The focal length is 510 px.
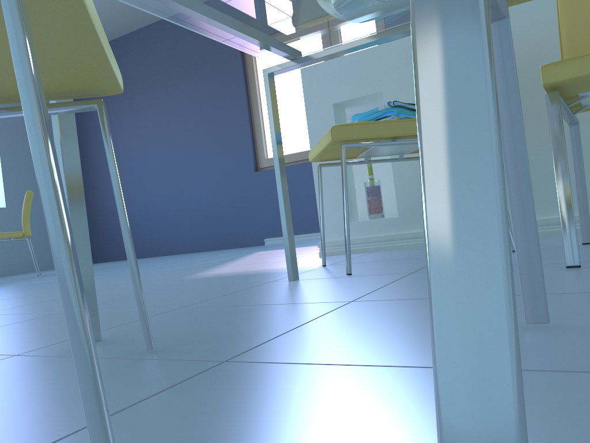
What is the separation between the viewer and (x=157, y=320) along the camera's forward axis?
36.5 inches

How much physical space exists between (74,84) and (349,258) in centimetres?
82

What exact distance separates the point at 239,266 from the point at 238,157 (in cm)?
299

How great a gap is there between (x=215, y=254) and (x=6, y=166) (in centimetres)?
287

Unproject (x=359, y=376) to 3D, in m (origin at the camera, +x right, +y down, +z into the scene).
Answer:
(0.06, 0.14, 0.45)

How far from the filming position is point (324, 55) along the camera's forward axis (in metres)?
1.24

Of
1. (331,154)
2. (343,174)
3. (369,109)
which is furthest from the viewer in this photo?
(369,109)

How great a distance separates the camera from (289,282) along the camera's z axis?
1286 mm

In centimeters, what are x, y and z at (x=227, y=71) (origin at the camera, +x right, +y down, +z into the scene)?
(-67, -148, 504)

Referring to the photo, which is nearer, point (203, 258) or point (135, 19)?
point (203, 258)

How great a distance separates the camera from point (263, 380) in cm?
47

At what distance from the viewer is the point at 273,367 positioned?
512 mm

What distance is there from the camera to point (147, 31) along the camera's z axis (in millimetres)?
5528

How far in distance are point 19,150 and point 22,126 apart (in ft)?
0.94

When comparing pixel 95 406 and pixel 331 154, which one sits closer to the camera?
pixel 95 406

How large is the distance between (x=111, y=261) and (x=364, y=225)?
4652 millimetres

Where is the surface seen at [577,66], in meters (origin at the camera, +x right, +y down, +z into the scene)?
(0.50, -0.28, 0.91)

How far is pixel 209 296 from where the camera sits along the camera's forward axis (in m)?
1.21

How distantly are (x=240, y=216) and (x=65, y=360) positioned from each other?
4.39 metres

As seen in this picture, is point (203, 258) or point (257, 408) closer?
point (257, 408)

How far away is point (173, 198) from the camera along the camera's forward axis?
5468 mm

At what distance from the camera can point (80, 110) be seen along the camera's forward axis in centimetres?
65

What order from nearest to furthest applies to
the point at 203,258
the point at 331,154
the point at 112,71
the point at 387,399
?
1. the point at 387,399
2. the point at 112,71
3. the point at 331,154
4. the point at 203,258
